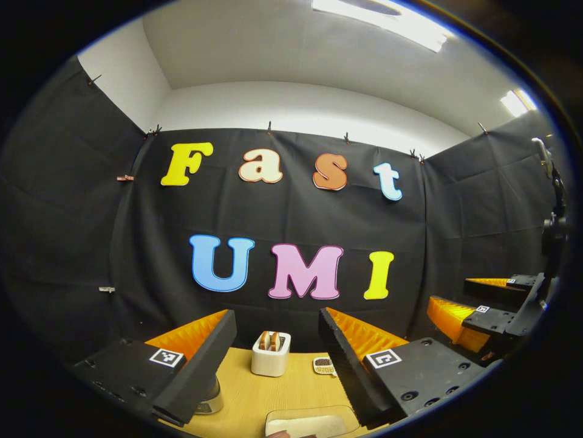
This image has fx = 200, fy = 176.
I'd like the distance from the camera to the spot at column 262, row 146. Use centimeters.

109.6cm

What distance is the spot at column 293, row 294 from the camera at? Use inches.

35.5in

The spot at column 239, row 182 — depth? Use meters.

1.022m

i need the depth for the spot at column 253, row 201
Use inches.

39.5in

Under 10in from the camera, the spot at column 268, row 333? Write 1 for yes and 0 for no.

0

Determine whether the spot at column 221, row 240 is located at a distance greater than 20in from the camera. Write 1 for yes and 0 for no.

1

